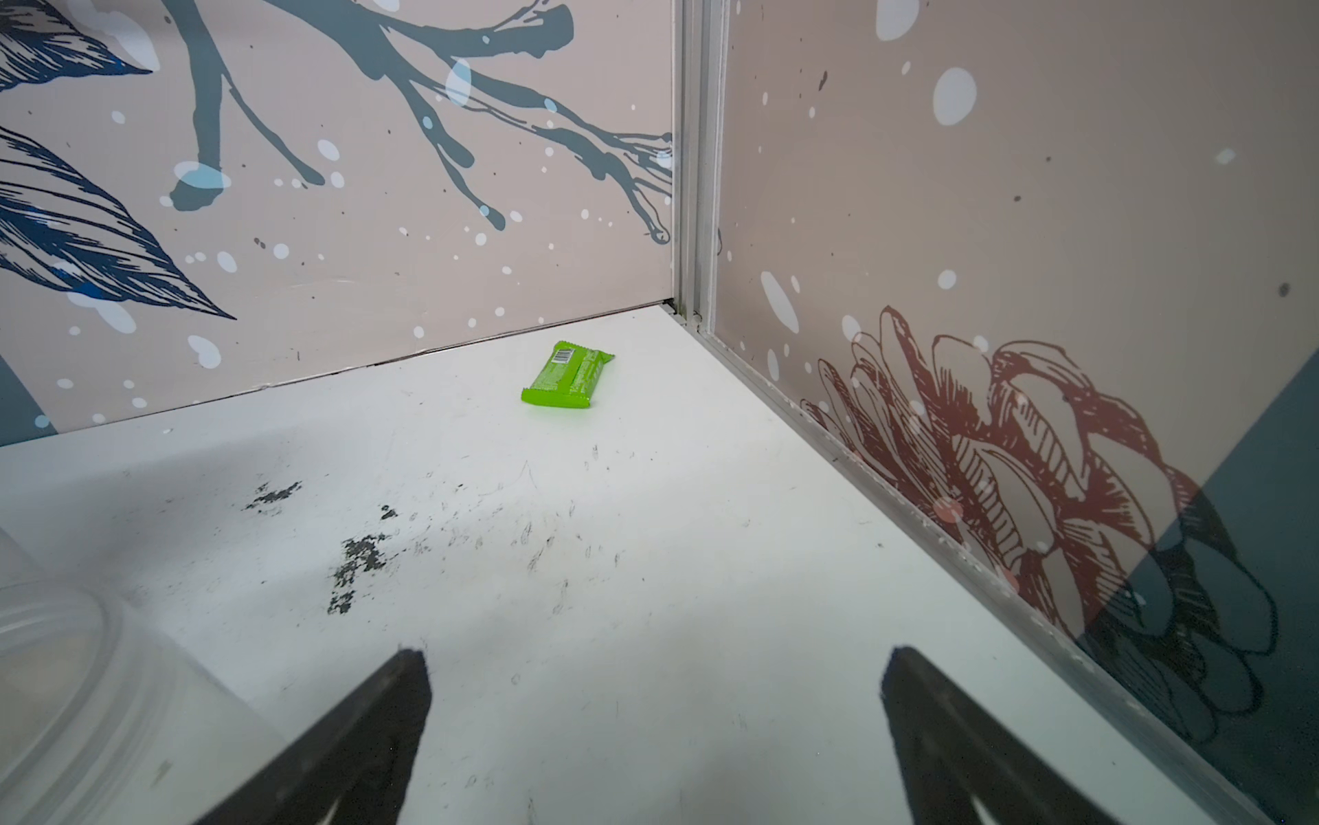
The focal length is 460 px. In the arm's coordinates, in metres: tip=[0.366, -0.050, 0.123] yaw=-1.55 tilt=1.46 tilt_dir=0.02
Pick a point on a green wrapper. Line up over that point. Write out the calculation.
Green wrapper: pixel (568, 375)
Where the gripper would land: below the image
Gap right in the image ≈ -0.073 m
Gap up in the image ≈ 0.270 m
Image right, in the arm's axes = (cos(yaw), sin(yaw)) = (cos(-1.55), sin(-1.55)) = (0.021, -1.000)
Image up, in the arm's axes = (-sin(yaw), cos(yaw)) = (1.000, 0.021)
Move = gap right · image right + gap up · image up = -0.073 · (0.021, -1.000) + 0.270 · (1.000, 0.021) = (0.268, 0.079) m
Target = tip + move = (0.366, -0.050) + (0.268, 0.079) = (0.634, 0.029) m
Length of the move = √(0.268² + 0.079²) = 0.279 m
Already lined up (within 0.02 m)? 0.279 ≥ 0.02, so no
